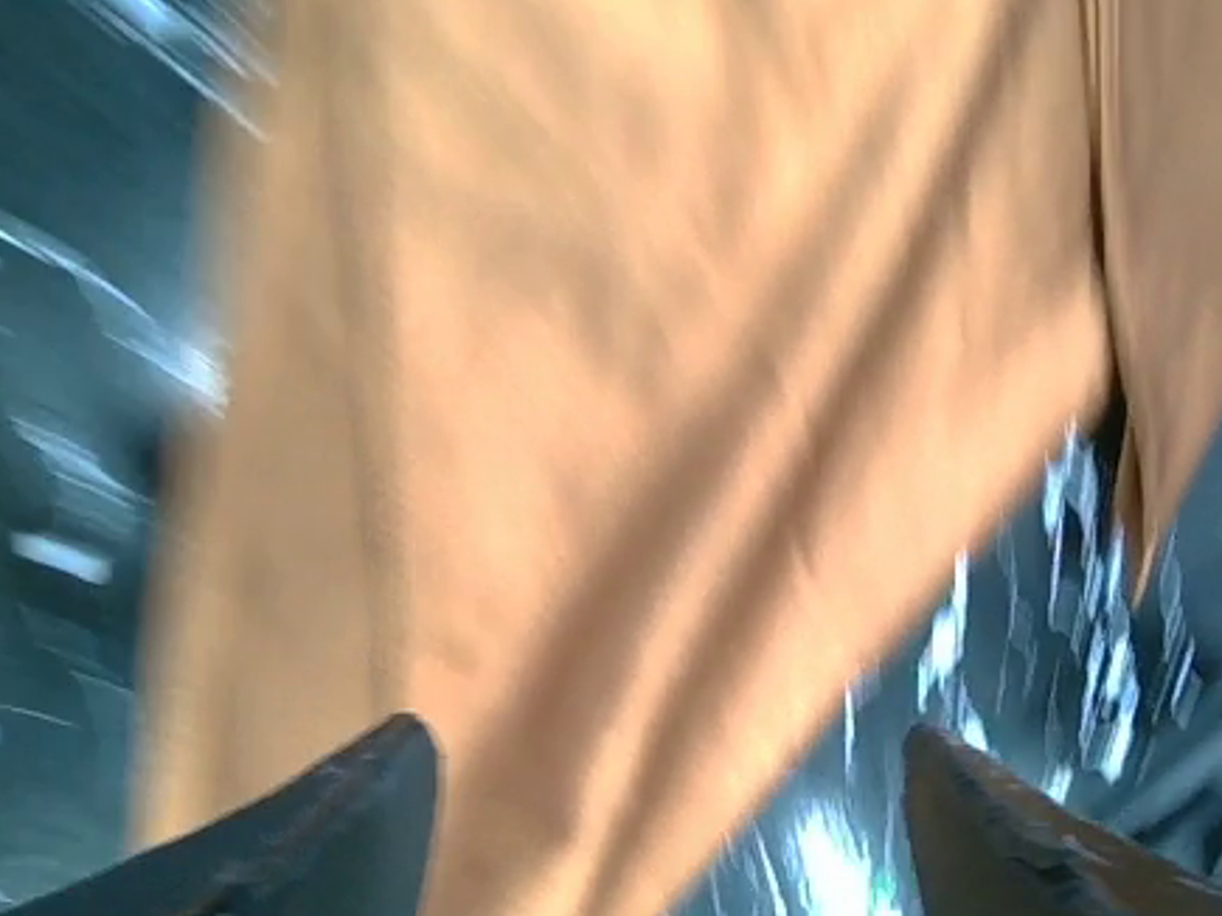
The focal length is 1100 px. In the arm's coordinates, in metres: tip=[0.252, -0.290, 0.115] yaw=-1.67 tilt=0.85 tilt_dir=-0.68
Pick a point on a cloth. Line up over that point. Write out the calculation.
Cloth: pixel (689, 271)
Where the gripper would land: (423, 617)
Gap right in the image ≈ 0.063 m
Gap up in the image ≈ 0.076 m
Image right, in the arm's axes = (cos(yaw), sin(yaw)) = (cos(-1.67), sin(-1.67)) = (-0.099, -0.995)
Image up, in the arm's axes = (-sin(yaw), cos(yaw)) = (0.995, -0.099)
Move = gap right × image right + gap up × image up = 0.063 × (-0.099, -0.995) + 0.076 × (0.995, -0.099) = (0.069, -0.070) m
New position = tip + move = (0.252, -0.290) + (0.069, -0.070) = (0.321, -0.360) m
Distance to move = √(0.069² + (-0.070)²) = 0.098 m
Already lined up (within 0.02 m)? 0.098 ≥ 0.02, so no
